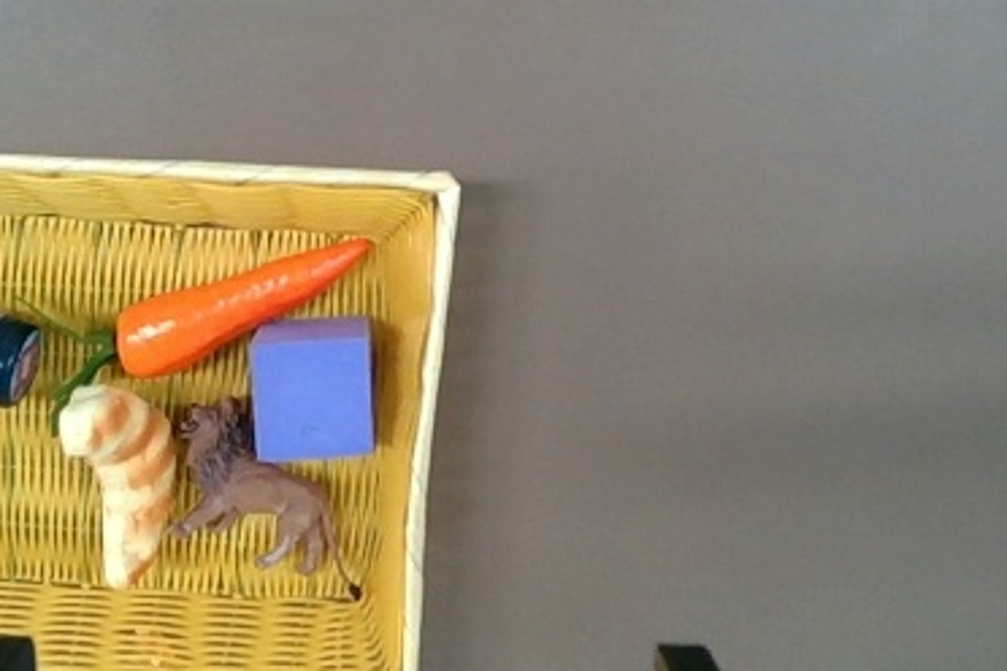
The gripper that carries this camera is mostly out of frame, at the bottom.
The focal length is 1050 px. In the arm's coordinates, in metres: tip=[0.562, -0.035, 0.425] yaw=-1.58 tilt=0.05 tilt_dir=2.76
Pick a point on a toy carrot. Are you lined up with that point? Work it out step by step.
Toy carrot: at (163, 334)
Spot straight below the gripper: (410, 282)
Gap right in the picture ≈ -0.130 m
Gap up in the picture ≈ -0.027 m
Picture right, in the arm's axes = (cos(yaw), sin(yaw)) = (cos(-1.58), sin(-1.58)) = (-0.009, -1.000)
Picture up, in the arm's axes = (-sin(yaw), cos(yaw)) = (1.000, -0.009)
Move = gap right × picture right + gap up × picture up = -0.130 × (-0.009, -1.000) + (-0.027) × (1.000, -0.009) = (-0.026, 0.130) m
New position = tip + move = (0.562, -0.035) + (-0.026, 0.130) = (0.536, 0.095) m
Distance to move = √((-0.026)² + 0.130²) = 0.133 m
Lined up (within 0.02 m)? 0.133 ≥ 0.02, so no
